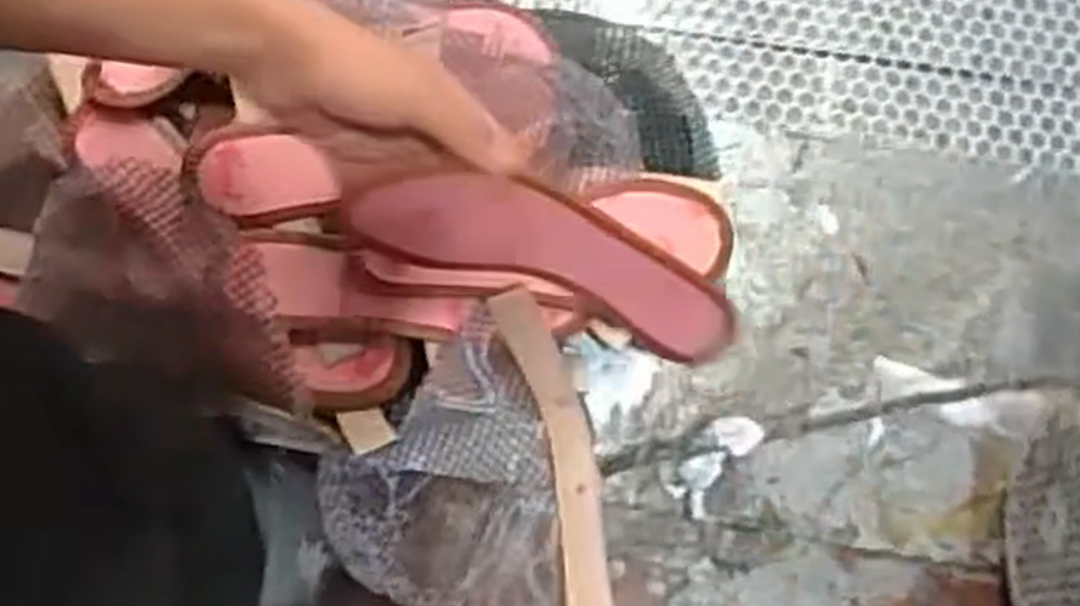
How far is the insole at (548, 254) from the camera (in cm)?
60.0
